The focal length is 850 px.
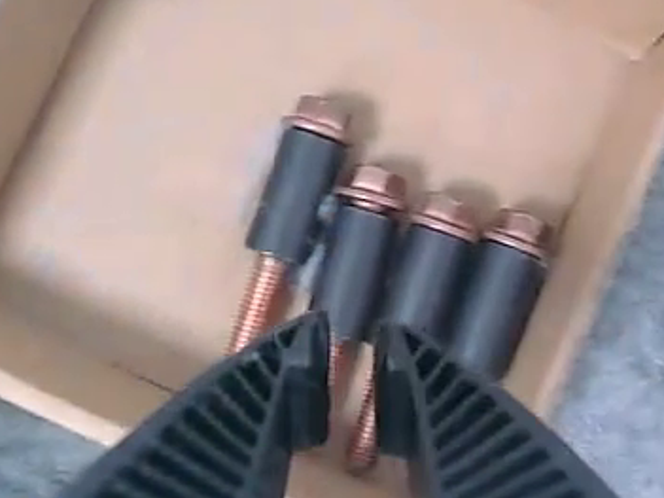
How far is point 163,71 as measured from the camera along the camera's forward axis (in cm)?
24.0

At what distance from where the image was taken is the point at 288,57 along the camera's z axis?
0.237 meters

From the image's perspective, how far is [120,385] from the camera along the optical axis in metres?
0.223

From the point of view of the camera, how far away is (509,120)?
232mm

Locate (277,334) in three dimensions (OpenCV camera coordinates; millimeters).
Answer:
(-7, 12, 120)

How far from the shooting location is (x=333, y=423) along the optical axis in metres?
0.230

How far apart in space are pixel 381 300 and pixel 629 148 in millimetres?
73

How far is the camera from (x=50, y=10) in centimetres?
22.3

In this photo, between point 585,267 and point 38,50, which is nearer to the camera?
point 585,267

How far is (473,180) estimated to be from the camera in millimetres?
232

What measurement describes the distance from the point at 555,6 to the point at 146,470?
0.178 metres

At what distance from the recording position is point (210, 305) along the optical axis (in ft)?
0.774

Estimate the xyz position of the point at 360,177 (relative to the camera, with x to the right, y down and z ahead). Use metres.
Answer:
(0.007, -0.018, 0.218)

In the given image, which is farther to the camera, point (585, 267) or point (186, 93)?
point (186, 93)

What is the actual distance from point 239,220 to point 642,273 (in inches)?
4.39

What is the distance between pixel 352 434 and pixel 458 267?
53 millimetres

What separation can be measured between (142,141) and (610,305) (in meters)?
0.136

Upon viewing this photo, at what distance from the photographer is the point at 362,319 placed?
21.7 centimetres

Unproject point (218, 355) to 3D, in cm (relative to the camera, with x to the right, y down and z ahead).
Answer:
(-3.0, 2.8, 23.5)

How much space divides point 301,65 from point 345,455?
0.349 ft

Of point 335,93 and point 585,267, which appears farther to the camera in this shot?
point 335,93
